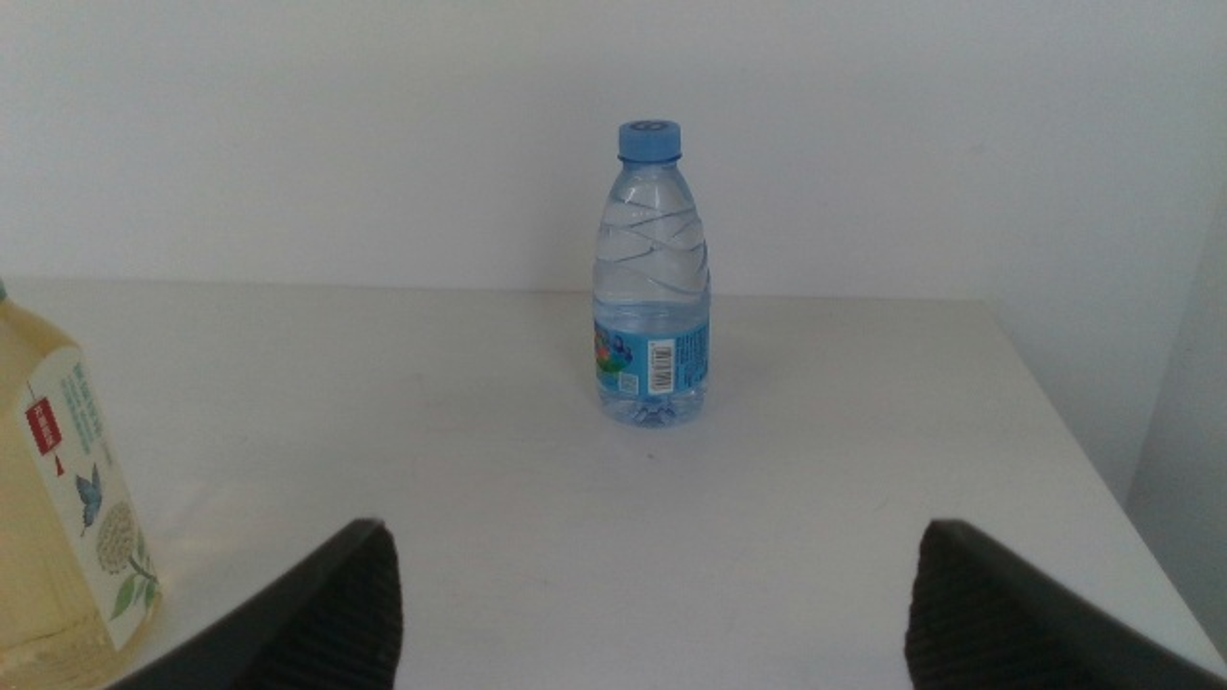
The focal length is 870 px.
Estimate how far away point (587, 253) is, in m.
0.657
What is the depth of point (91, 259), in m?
0.696
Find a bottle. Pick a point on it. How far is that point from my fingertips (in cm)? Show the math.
Where the fingertips would meet: pixel (660, 575), depth ~ 11.9 cm
Bottle: pixel (648, 267), depth ~ 45.3 cm
Forward = object depth - fingertip depth = 45.3 - 11.9 = 33.4 cm
Right of the fingertips ~ 1.3 cm
Down from the fingertips ~ -7.2 cm
Distance = sqrt(forward**2 + right**2 + down**2) = sqrt(33.4**2 + 1.3**2 + (-7.2)**2) = 34.2 cm
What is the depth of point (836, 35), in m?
0.569
